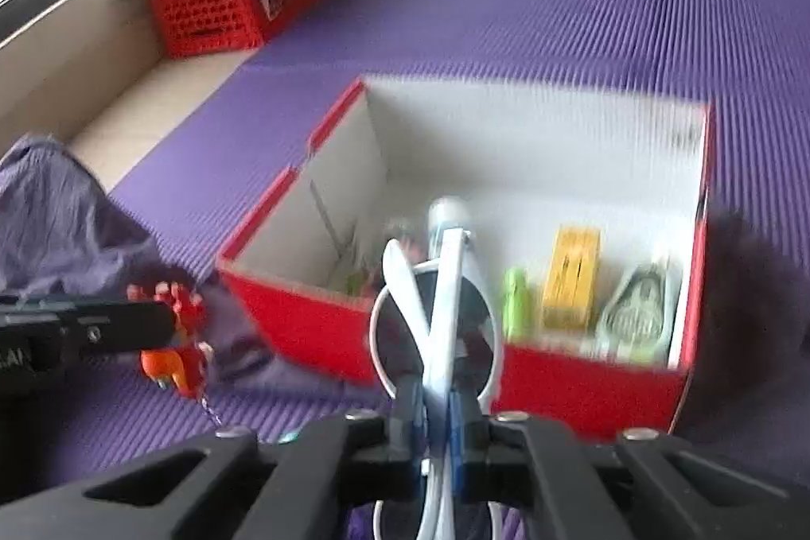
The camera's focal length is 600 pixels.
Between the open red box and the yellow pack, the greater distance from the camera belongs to the yellow pack.
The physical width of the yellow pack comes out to 1.3 inches.
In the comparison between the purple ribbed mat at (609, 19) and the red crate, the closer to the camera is the purple ribbed mat.
